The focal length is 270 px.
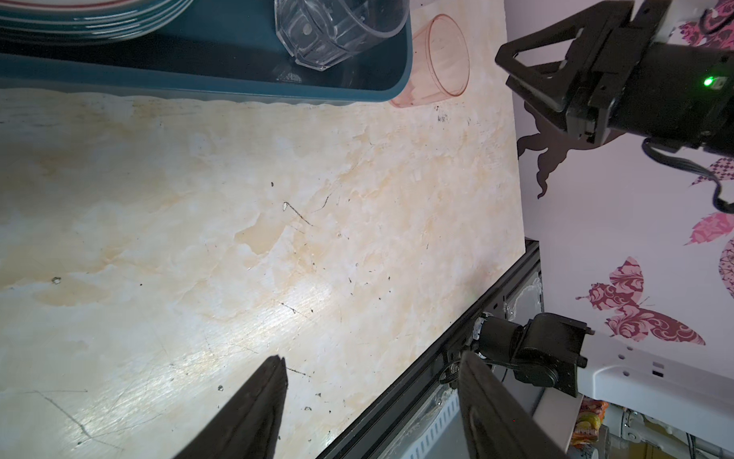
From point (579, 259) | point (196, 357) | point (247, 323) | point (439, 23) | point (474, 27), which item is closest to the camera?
point (196, 357)

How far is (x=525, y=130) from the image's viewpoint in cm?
60.7

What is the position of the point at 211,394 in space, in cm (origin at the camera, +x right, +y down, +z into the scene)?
(-12.1, 11.9, 21.3)

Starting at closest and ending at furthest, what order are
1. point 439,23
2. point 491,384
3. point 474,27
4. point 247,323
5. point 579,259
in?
1. point 491,384
2. point 247,323
3. point 439,23
4. point 474,27
5. point 579,259

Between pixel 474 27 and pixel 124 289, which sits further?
pixel 474 27

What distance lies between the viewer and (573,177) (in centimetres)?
56.9

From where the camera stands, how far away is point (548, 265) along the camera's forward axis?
661 millimetres

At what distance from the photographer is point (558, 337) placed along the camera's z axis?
36.6cm

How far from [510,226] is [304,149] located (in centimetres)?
47.6

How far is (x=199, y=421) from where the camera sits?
209 mm

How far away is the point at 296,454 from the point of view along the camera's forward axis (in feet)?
0.86

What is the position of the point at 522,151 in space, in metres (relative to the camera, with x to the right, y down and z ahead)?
(0.367, -0.173, 0.624)

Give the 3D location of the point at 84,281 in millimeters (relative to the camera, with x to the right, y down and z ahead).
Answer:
(-171, 29, 164)

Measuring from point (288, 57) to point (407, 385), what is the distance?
38.0cm

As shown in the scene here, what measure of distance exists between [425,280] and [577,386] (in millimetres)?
211

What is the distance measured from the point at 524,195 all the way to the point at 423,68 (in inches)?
20.62

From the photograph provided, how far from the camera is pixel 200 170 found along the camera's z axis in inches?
7.82

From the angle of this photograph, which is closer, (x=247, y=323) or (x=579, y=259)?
(x=247, y=323)

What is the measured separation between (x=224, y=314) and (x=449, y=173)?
0.34 meters

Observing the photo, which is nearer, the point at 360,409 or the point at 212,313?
the point at 212,313

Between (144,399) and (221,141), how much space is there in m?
0.18

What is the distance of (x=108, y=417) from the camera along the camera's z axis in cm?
17.6

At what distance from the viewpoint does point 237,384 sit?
0.23 metres
